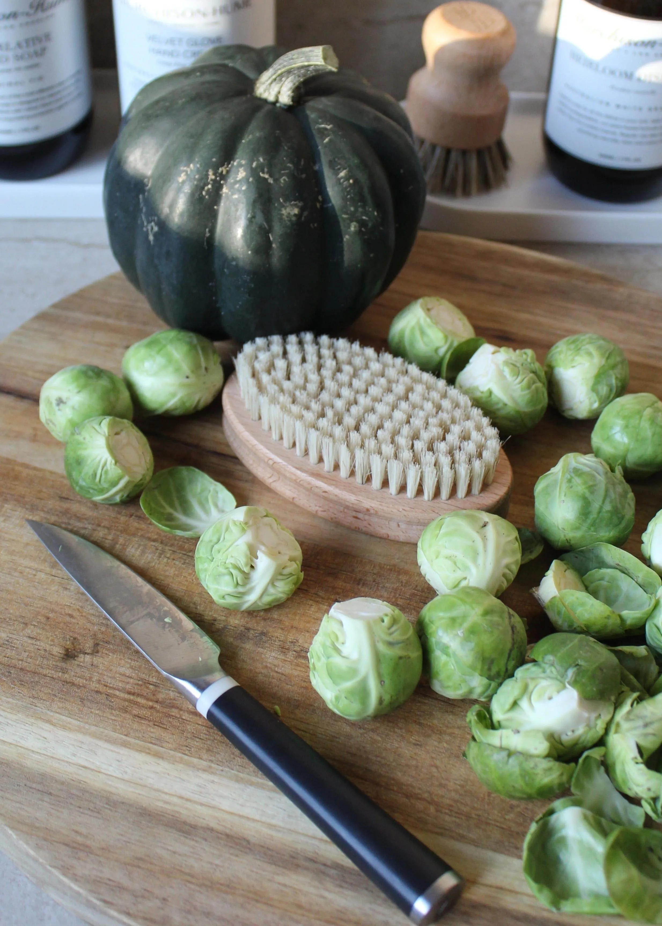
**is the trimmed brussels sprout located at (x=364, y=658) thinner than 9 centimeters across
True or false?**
true

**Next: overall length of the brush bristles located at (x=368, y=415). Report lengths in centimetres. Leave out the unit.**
11.2

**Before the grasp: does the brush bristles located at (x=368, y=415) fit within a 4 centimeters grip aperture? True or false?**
false

